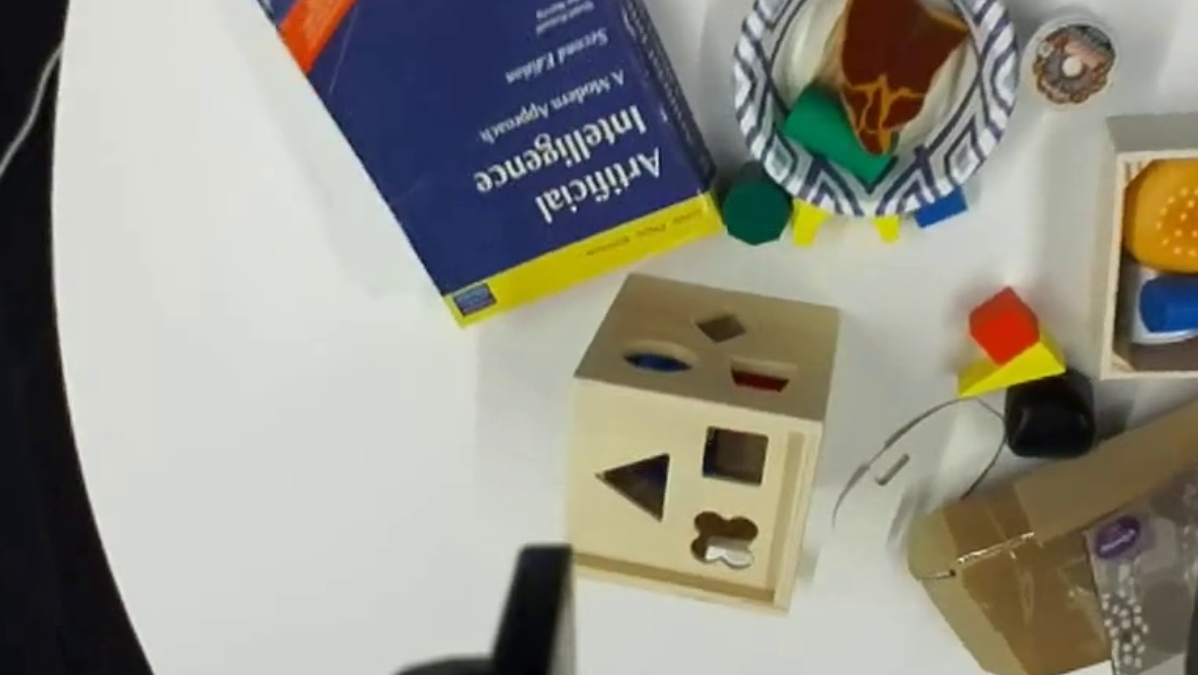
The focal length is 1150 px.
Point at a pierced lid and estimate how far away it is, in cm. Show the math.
Pixel: (682, 487)
Edges: (664, 589), (720, 289)
Span in the image = sqrt((720 - 664)^2 + (589 - 289)^2) = 305 px
Physical span ≈ 19.1 cm
Distance = focal length * physical span / span in the image = 1150 * 19.1 / 305 = 72.0 cm
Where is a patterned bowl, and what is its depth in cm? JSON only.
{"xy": [994, 62], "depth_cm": 59.8}
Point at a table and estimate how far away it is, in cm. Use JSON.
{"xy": [355, 520], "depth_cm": 89.9}
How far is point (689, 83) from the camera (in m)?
0.667
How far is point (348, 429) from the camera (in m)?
0.852
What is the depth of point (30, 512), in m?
1.985
